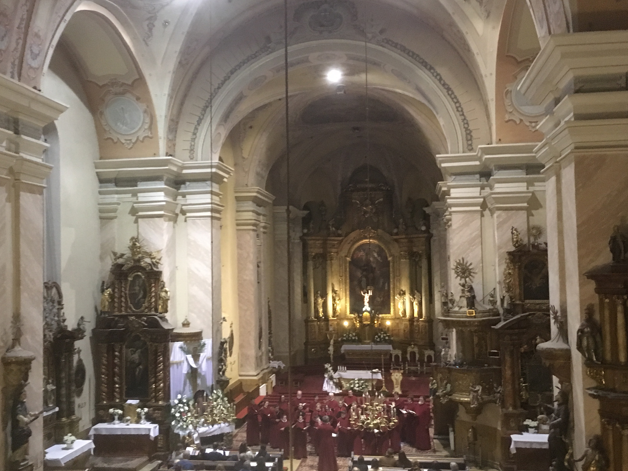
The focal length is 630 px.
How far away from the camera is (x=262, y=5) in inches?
483

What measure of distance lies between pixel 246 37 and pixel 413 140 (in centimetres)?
991

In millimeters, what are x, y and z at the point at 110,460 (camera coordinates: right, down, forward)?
(-3746, 4134, 11451)

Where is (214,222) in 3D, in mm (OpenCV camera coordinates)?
(-2122, -282, 13368)

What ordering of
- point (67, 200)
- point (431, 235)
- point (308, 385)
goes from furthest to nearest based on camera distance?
1. point (431, 235)
2. point (308, 385)
3. point (67, 200)

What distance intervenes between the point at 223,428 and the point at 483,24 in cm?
889

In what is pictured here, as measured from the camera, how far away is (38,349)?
7424 millimetres

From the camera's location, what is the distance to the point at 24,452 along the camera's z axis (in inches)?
273

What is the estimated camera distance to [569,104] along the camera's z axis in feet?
20.5

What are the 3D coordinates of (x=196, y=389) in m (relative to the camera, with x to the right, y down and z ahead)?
(-2.47, 3.23, 13.14)

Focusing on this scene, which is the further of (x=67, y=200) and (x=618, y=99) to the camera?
(x=67, y=200)

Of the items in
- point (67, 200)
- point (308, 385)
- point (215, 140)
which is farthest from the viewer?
point (308, 385)

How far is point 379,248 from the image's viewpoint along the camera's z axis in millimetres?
23536

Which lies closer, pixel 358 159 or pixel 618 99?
pixel 618 99

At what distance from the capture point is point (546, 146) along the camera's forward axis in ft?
23.3

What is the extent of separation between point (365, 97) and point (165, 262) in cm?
664

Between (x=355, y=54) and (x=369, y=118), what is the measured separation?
7.91m

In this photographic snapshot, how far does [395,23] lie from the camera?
12647 mm

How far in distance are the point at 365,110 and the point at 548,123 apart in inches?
475

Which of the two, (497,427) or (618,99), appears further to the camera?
(497,427)

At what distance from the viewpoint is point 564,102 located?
6.31m

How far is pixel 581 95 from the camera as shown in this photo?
6.16 meters

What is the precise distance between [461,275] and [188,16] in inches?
279
